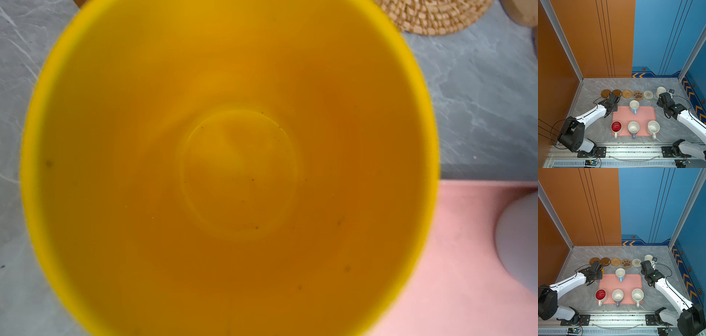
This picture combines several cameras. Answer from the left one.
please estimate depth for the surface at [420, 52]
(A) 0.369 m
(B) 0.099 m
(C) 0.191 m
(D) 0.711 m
C
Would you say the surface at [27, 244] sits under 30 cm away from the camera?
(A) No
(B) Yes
B
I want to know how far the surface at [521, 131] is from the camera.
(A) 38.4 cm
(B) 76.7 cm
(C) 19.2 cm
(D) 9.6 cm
C
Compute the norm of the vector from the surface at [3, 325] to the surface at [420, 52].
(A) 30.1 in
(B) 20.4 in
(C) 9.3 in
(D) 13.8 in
D
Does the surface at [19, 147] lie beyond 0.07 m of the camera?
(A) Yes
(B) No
A
